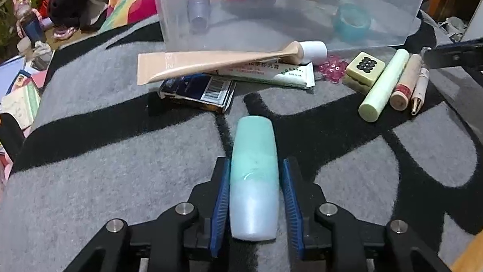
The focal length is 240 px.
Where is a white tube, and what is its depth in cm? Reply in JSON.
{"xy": [278, 74], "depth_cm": 17.1}
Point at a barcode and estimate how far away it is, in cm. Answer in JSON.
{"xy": [202, 94], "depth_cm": 15.6}
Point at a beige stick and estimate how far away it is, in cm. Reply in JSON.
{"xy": [406, 82], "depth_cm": 16.2}
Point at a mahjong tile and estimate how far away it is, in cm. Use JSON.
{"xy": [365, 67], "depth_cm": 17.1}
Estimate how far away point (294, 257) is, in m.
0.095
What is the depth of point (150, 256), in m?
0.051
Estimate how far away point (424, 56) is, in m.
0.183
